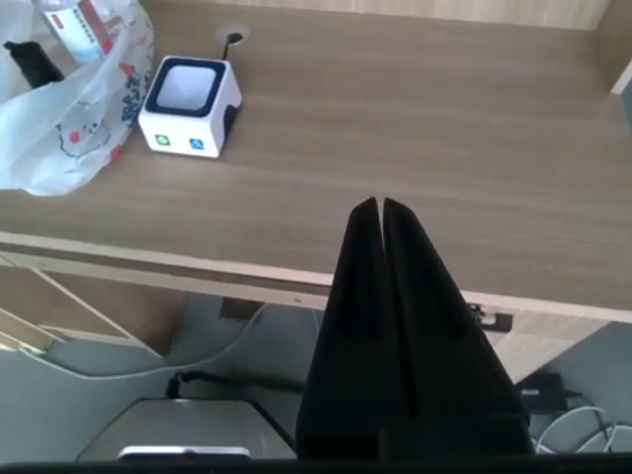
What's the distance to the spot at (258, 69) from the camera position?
Somewhere near 619 mm.

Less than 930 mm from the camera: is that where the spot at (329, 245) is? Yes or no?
yes

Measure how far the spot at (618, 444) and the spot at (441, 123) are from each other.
I'd say 943 mm.

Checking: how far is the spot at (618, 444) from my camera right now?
966 mm or so.

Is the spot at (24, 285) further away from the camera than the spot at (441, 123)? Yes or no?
yes

